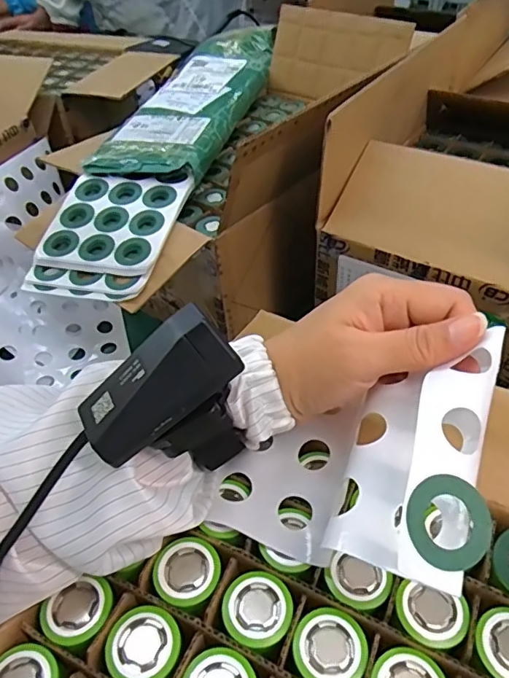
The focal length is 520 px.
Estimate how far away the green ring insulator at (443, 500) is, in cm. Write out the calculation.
Edge pixels: (448, 474), (448, 571)
Actual size: about 3.4 cm
Apparent size = 571 - 474 = 97 px
Depth = focal length * actual size / apparent size = 520 * 3.4 / 97 = 18.2 cm
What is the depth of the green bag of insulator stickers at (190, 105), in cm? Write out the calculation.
Edge pixels: (269, 26), (123, 175)
Actual size: about 24.5 cm
Apparent size = sqrt((269 - 123)^2 + (175 - 26)^2) = 209 px
Depth = focal length * actual size / apparent size = 520 * 24.5 / 209 = 61.0 cm
